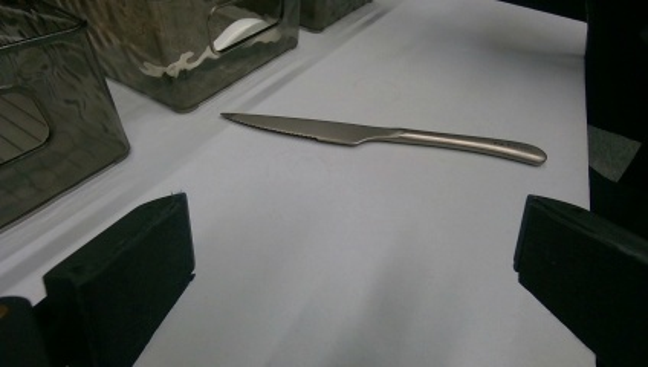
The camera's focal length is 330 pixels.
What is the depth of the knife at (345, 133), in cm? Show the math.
Actual size ≈ 22.4 cm
Edge pixels: (232, 121), (546, 155)
Apparent size = sqrt((546 - 232)^2 + (155 - 121)^2) = 316 px
Depth = focal length * actual size / apparent size = 330 * 22.4 / 316 = 23.4 cm
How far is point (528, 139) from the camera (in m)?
0.256
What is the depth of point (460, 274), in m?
0.170
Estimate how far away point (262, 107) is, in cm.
24.9
